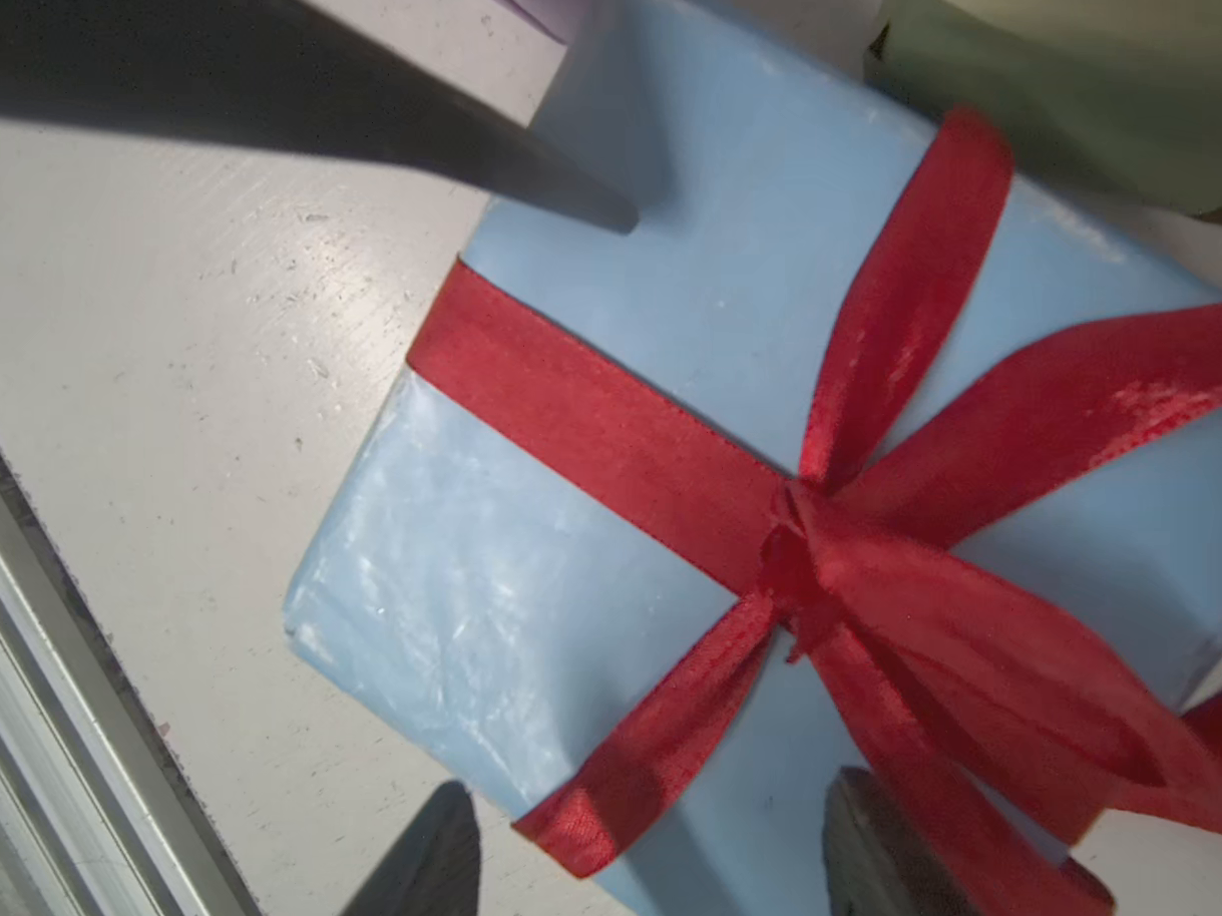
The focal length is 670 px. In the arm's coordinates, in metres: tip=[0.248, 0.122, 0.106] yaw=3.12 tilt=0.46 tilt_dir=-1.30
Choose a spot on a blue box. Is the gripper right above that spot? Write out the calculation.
Blue box: at (496, 642)
Spot straight below the gripper: (612, 742)
Gap right in the image ≈ -0.021 m
Gap up in the image ≈ 0.014 m
Image right, in the arm's axes = (cos(yaw), sin(yaw)) = (cos(3.12), sin(3.12)) = (-1.000, 0.022)
Image up, in the arm's axes = (-sin(yaw), cos(yaw)) = (-0.022, -1.000)
Move = gap right * image right + gap up * image up = -0.021 * (-1.000, 0.022) + 0.014 * (-0.022, -1.000) = (0.021, -0.014) m
Target = tip + move = (0.248, 0.122) + (0.021, -0.014) = (0.269, 0.108) m
Distance to move = sqrt(0.021^2 + (-0.014)^2) = 0.025 m
Lined up (within 0.02 m)? 0.025 >= 0.02, so no
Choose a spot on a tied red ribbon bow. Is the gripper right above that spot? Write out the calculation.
Tied red ribbon bow: at (971, 679)
Spot straight below the gripper: (612, 742)
Gap right in the image ≈ 0.054 m
Gap up in the image ≈ 0.017 m
Image right, in the arm's axes = (cos(yaw), sin(yaw)) = (cos(3.12), sin(3.12)) = (-1.000, 0.022)
Image up, in the arm's axes = (-sin(yaw), cos(yaw)) = (-0.022, -1.000)
Move = gap right * image right + gap up * image up = 0.054 * (-1.000, 0.022) + 0.017 * (-0.022, -1.000) = (-0.054, -0.016) m
Target = tip + move = (0.248, 0.122) + (-0.054, -0.016) = (0.194, 0.106) m
Distance to move = sqrt((-0.054)^2 + (-0.016)^2) = 0.056 m
Lined up (within 0.02 m)? 0.056 >= 0.02, so no
